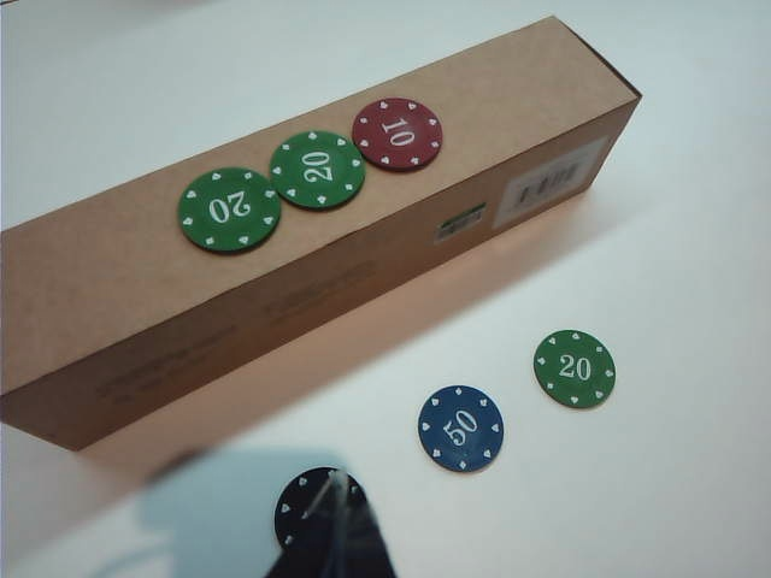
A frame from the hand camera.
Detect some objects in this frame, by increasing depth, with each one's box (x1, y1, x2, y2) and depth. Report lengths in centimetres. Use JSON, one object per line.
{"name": "brown cardboard box", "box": [1, 18, 640, 449], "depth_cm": 19.3}
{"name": "green poker chip", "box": [177, 167, 281, 252], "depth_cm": 21.2}
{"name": "green poker chip", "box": [270, 130, 365, 210], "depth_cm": 22.3}
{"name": "black poker chip", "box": [275, 467, 366, 549], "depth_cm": 23.1}
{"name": "red poker chip", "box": [352, 98, 442, 171], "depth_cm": 23.3}
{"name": "blue poker chip", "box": [418, 385, 504, 472], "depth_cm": 24.9}
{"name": "green poker chip", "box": [534, 330, 616, 408], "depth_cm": 26.4}

